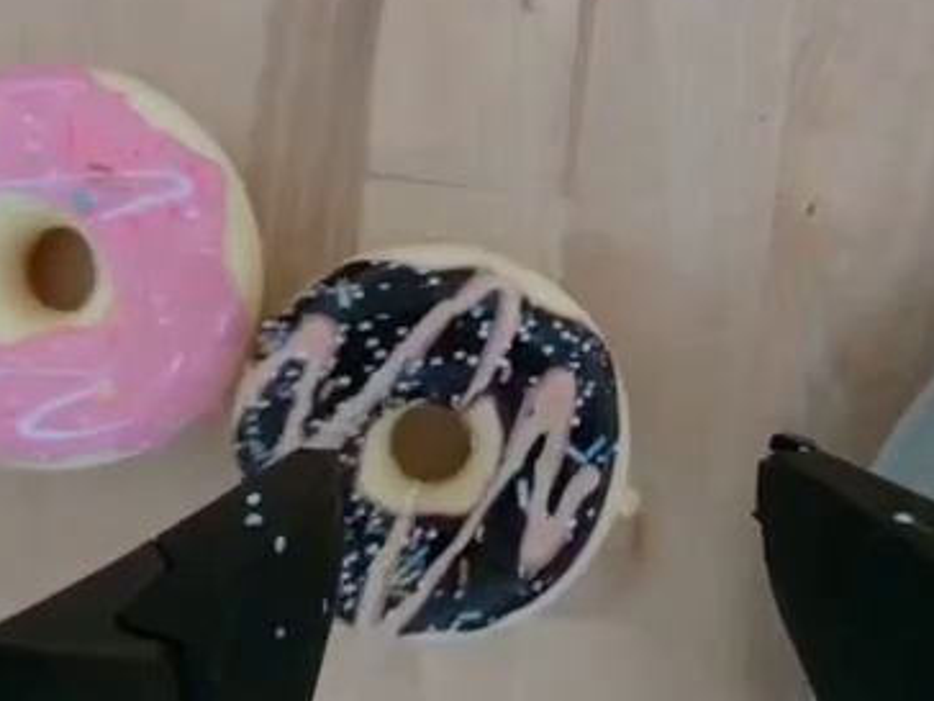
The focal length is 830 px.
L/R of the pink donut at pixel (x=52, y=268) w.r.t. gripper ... left
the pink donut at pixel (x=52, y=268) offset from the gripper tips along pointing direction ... 7 centimeters
